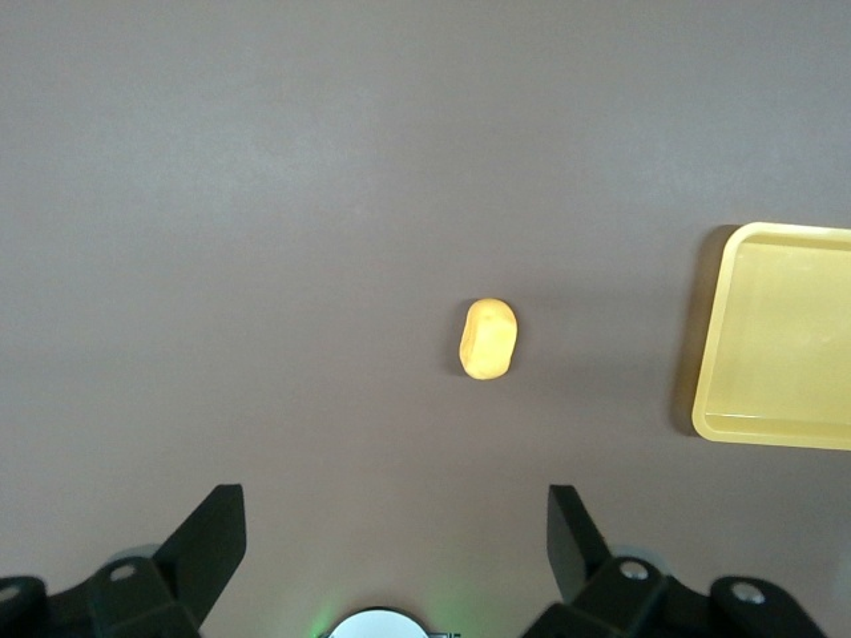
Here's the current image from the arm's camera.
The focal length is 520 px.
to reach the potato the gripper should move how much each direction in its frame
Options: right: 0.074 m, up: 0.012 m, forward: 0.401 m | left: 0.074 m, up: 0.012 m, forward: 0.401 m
right: 0.074 m, up: 0.012 m, forward: 0.401 m

